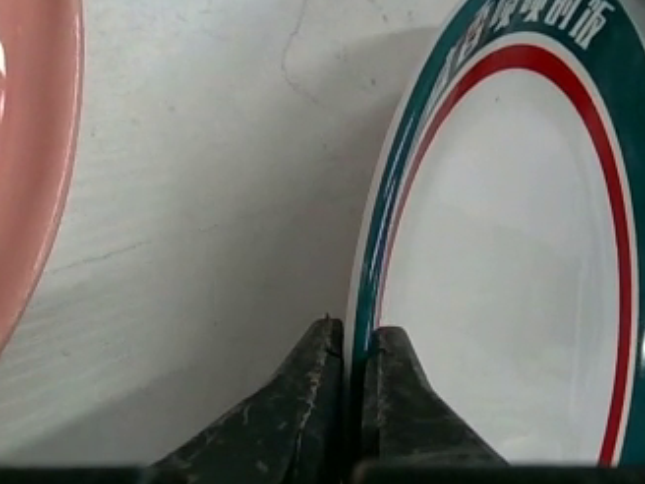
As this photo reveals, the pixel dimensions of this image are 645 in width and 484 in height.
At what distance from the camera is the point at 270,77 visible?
0.606 ft

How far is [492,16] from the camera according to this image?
0.175 m

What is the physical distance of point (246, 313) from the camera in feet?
0.589

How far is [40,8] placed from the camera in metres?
0.145

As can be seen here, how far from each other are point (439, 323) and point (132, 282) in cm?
8.2

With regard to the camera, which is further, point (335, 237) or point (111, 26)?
point (335, 237)

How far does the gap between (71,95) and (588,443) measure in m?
0.184

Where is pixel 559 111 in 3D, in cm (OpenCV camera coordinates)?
(6.9, -3.8, 22.1)

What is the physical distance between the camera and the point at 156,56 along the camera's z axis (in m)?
0.167

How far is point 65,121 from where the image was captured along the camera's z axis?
0.142m

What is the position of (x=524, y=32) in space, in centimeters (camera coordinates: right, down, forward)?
(5.2, -5.3, 19.4)

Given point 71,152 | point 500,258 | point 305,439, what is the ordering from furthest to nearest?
1. point 500,258
2. point 71,152
3. point 305,439

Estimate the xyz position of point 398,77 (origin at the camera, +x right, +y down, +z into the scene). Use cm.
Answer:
(2.1, -4.5, 21.0)

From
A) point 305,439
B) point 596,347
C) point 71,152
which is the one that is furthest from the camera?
point 596,347

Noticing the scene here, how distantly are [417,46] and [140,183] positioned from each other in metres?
0.091

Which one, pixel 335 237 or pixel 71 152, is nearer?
pixel 71 152

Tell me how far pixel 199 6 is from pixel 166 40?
0.012 metres

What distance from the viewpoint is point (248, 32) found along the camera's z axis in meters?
0.181

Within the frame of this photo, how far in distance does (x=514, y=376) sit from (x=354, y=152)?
0.271ft

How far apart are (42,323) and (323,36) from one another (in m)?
0.096

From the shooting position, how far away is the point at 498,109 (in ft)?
0.686

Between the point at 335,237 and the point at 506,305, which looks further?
the point at 506,305

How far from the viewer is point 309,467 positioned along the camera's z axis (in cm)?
8.4
